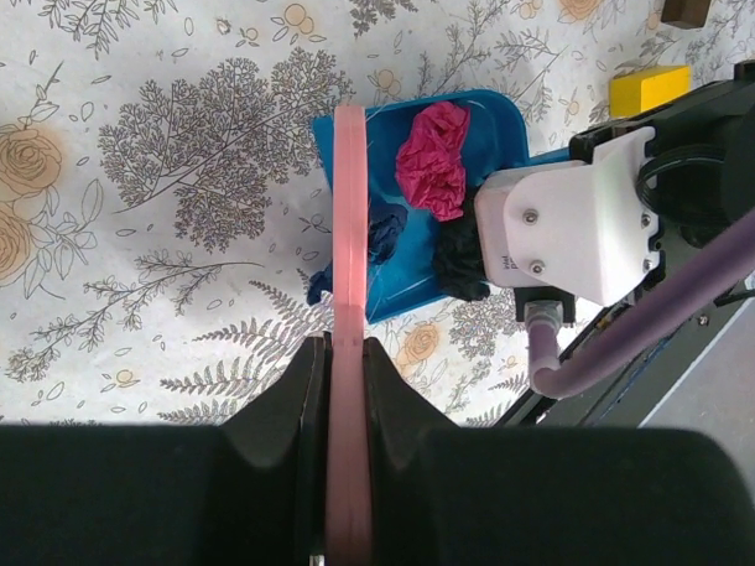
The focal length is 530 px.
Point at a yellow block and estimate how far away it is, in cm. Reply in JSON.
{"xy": [647, 88], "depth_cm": 35.5}
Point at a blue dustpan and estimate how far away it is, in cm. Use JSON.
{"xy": [404, 287], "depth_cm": 33.3}
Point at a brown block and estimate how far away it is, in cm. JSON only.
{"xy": [677, 15], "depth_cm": 36.9}
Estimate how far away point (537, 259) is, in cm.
19.7
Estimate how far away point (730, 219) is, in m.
0.136
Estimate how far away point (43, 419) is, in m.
0.264
